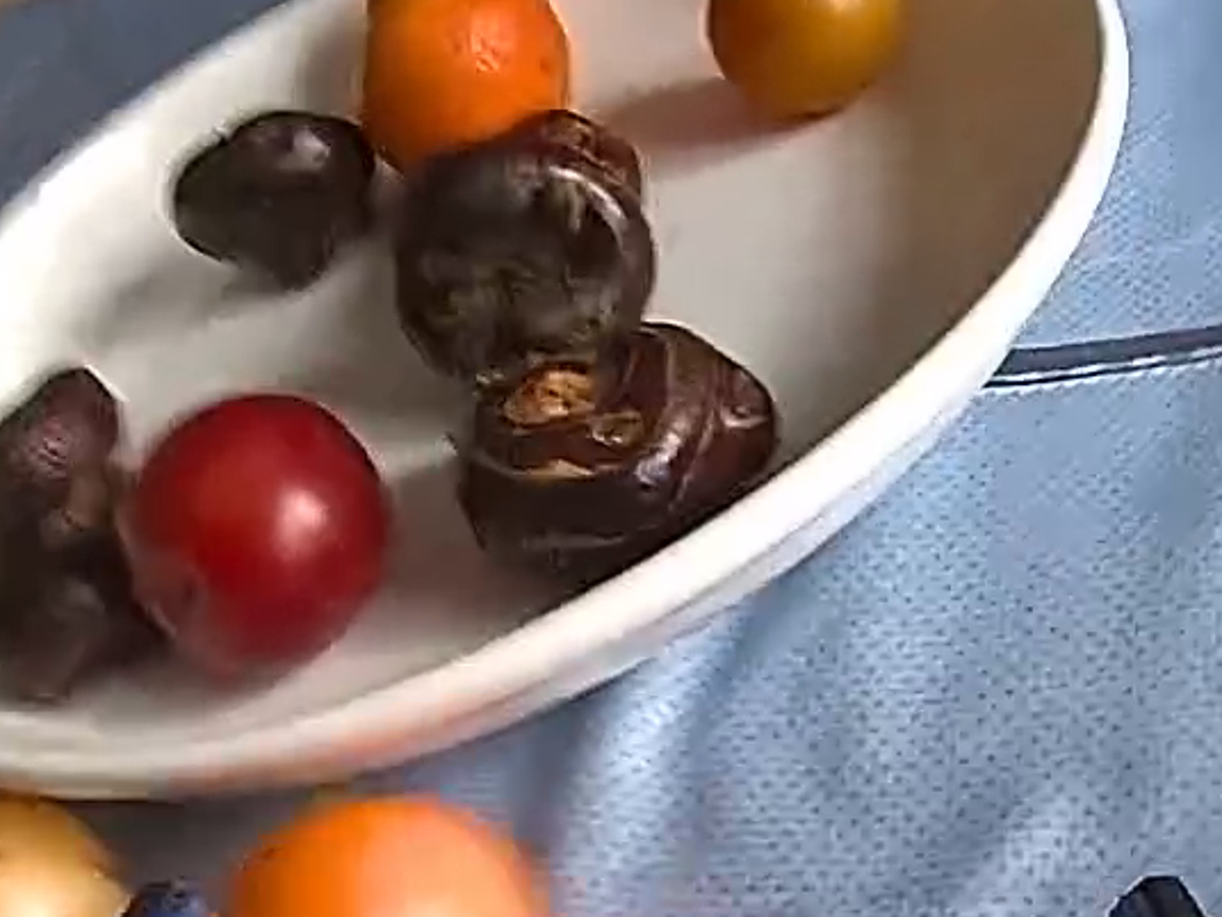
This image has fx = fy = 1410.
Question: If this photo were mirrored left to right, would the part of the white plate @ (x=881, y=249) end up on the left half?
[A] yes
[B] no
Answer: [A] yes

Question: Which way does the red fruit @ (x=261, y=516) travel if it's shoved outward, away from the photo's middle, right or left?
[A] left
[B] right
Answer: [A] left

